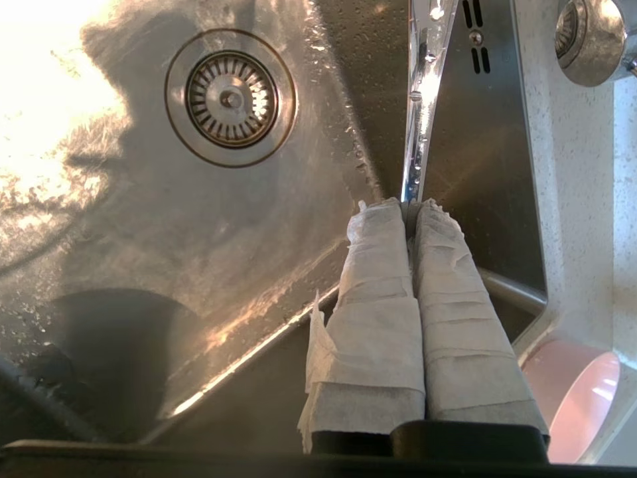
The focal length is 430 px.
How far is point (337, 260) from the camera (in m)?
0.495
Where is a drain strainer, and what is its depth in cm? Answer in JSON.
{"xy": [228, 80], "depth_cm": 37.5}
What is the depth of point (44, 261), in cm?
32.2
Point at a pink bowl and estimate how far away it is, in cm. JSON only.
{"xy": [570, 370], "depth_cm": 35.7}
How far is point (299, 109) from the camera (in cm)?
41.9
